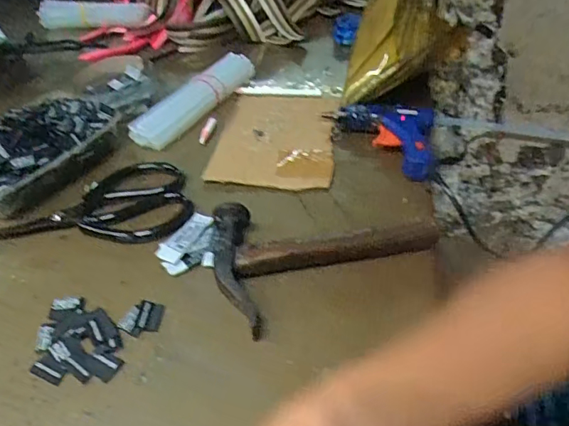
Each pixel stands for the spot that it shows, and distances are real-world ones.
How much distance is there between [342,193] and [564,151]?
0.854 feet

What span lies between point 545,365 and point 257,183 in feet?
0.957

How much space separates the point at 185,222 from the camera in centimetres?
44.8

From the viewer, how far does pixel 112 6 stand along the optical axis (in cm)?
81.5

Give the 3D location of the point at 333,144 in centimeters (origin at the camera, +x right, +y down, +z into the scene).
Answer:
(5.4, -7.5, 53.6)

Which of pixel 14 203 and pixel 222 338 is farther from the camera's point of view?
pixel 14 203

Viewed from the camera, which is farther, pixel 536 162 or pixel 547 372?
pixel 536 162

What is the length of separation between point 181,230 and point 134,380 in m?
0.140

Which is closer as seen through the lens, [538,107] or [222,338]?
[222,338]

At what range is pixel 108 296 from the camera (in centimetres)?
39.3

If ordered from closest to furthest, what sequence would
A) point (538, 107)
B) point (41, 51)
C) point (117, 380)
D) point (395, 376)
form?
point (395, 376), point (117, 380), point (538, 107), point (41, 51)

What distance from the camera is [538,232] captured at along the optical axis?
61.2cm

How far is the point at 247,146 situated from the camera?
0.529 meters

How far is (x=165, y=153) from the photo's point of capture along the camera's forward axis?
20.99 inches

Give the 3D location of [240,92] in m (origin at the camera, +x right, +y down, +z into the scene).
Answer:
(-0.056, -0.155, 0.626)

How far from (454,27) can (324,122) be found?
164 millimetres

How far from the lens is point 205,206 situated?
470 millimetres

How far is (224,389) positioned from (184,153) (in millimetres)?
285

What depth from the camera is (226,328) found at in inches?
14.54

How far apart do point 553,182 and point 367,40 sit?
288mm

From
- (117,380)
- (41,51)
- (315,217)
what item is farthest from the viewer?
(41,51)

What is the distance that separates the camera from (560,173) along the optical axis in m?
0.554

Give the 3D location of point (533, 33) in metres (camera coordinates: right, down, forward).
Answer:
(0.233, -0.167, 0.455)
